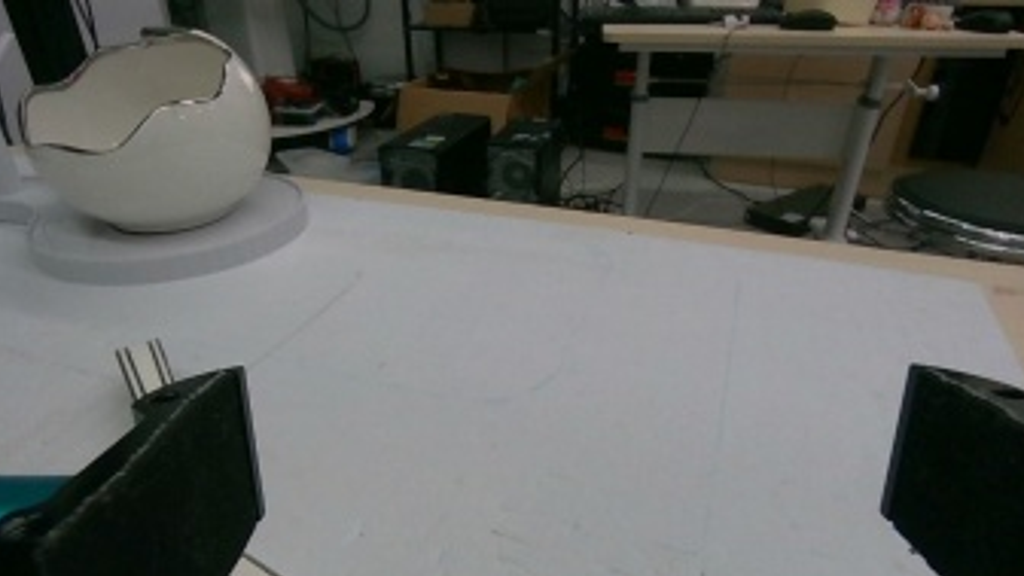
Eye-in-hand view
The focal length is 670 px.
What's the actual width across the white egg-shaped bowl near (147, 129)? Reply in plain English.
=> Somewhere near 125 millimeters.
